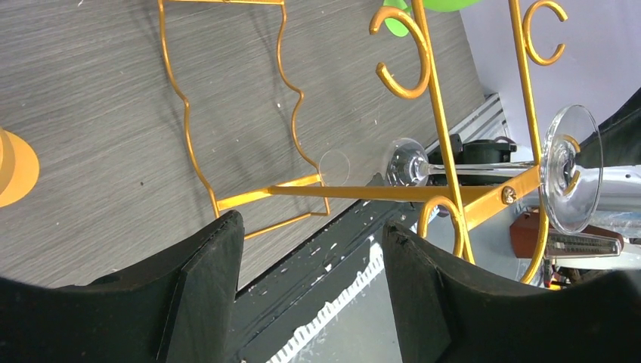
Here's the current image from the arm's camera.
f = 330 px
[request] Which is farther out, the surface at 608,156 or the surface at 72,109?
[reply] The surface at 72,109
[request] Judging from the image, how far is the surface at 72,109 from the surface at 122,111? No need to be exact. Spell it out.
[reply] Four centimetres
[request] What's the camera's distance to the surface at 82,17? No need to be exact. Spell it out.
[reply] Thirty-three centimetres
